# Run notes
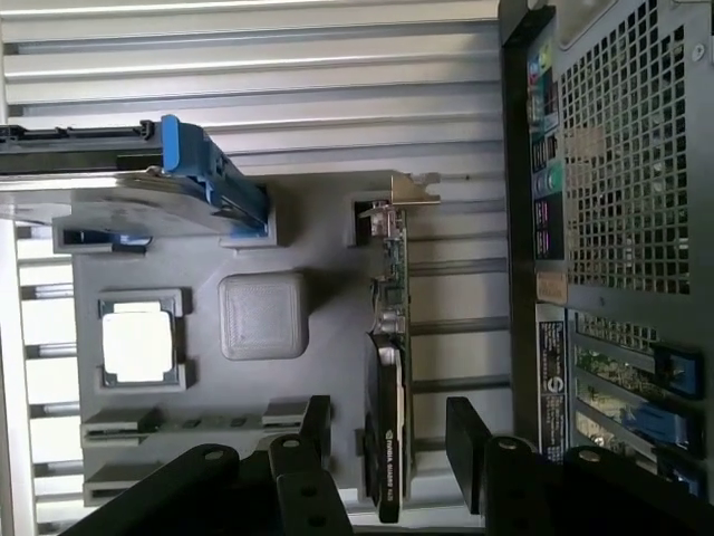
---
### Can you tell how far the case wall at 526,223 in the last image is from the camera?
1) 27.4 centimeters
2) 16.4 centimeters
1) 27.4 centimeters

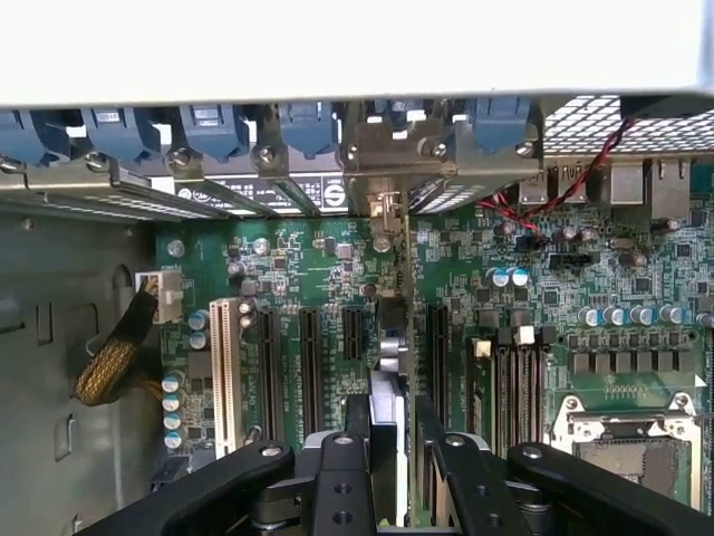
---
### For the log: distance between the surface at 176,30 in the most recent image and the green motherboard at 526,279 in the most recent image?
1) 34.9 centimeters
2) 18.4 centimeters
2) 18.4 centimeters

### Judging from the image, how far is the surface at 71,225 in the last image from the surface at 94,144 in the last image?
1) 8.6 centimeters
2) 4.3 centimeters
1) 8.6 centimeters

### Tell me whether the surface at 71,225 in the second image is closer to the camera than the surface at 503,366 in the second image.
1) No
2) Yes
2) Yes

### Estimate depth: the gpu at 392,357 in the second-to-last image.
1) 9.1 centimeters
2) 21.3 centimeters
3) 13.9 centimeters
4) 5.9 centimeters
2) 21.3 centimeters

